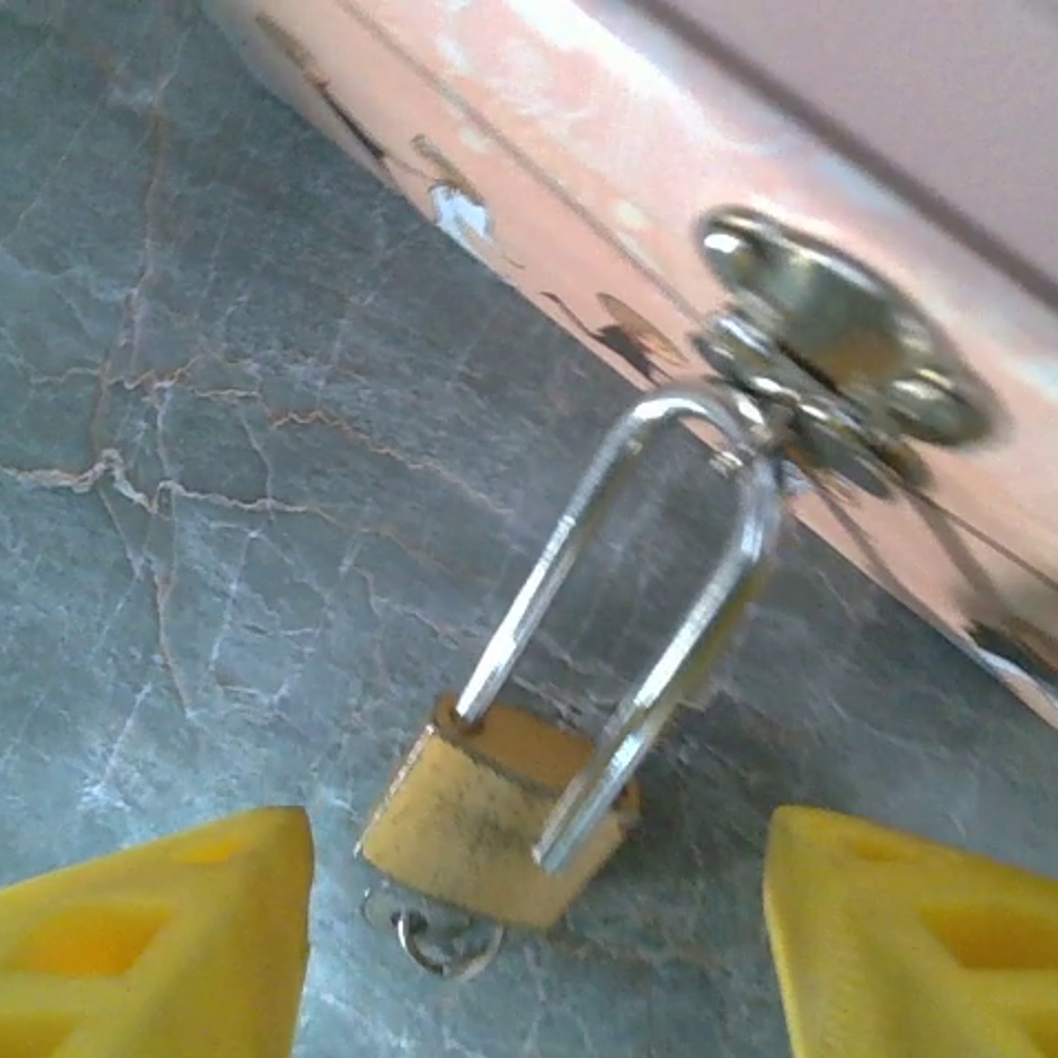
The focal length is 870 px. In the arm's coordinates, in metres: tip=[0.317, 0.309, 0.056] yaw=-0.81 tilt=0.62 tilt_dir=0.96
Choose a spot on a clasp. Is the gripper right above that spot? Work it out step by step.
Clasp: at (831, 355)
Spot straight below the gripper: (543, 849)
Error right in the image ≈ 0.026 m
Error up in the image ≈ 0.042 m
Image right, in the arm's axes = (cos(yaw), sin(yaw)) = (cos(-0.81), sin(-0.81)) = (0.689, -0.724)
Image up, in the arm's axes = (-sin(yaw), cos(yaw)) = (0.724, 0.689)
Move = error right × image right + error up × image up = 0.026 × (0.689, -0.724) + 0.042 × (0.724, 0.689) = (0.048, 0.010) m
Target = tip + move = (0.317, 0.309) + (0.048, 0.010) = (0.365, 0.319) m
Distance to move = √(0.048² + 0.010²) = 0.049 m
Lined up (within 0.02 m)? 0.049 ≥ 0.02, so no
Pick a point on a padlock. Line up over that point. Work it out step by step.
Padlock: at (488, 815)
Spot straight below the gripper: (543, 849)
Error right in the image ≈ -0.009 m
Error up in the image ≈ 0.001 m
Image right, in the arm's axes = (cos(yaw), sin(yaw)) = (cos(-0.81), sin(-0.81)) = (0.689, -0.724)
Image up, in the arm's axes = (-sin(yaw), cos(yaw)) = (0.724, 0.689)
Move = error right × image right + error up × image up = -0.009 × (0.689, -0.724) + 0.001 × (0.724, 0.689) = (-0.005, 0.007) m
Target = tip + move = (0.317, 0.309) + (-0.005, 0.007) = (0.312, 0.316) m
Distance to move = √((-0.005)² + 0.007²) = 0.009 m
Lined up already (within 0.02 m)? 0.009 < 0.02, so yes
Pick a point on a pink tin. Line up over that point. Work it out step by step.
Pink tin: at (554, 133)
Spot straight below the gripper: (543, 849)
Error right in the image ≈ 0.006 m
Error up in the image ≈ 0.062 m
Image right, in the arm's axes = (cos(yaw), sin(yaw)) = (cos(-0.81), sin(-0.81)) = (0.689, -0.724)
Image up, in the arm's axes = (-sin(yaw), cos(yaw)) = (0.724, 0.689)
Move = error right × image right + error up × image up = 0.006 × (0.689, -0.724) + 0.062 × (0.724, 0.689) = (0.049, 0.038) m
Target = tip + move = (0.317, 0.309) + (0.049, 0.038) = (0.366, 0.347) m
Distance to move = √(0.049² + 0.038²) = 0.062 m
Lined up already (within 0.02 m)? 0.062 ≥ 0.02, so no
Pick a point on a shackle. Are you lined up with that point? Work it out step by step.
Shackle: at (698, 631)
Spot straight below the gripper: (543, 849)
Error right in the image ≈ 0.017 m
Error up in the image ≈ 0.022 m
Image right, in the arm's axes = (cos(yaw), sin(yaw)) = (cos(-0.81), sin(-0.81)) = (0.689, -0.724)
Image up, in the arm's axes = (-sin(yaw), cos(yaw)) = (0.724, 0.689)
Move = error right × image right + error up × image up = 0.017 × (0.689, -0.724) + 0.022 × (0.724, 0.689) = (0.028, 0.003) m
Target = tip + move = (0.317, 0.309) + (0.028, 0.003) = (0.345, 0.312) m
Distance to move = √(0.028² + 0.003²) = 0.028 m
Lined up (within 0.02 m)? 0.028 ≥ 0.02, so no
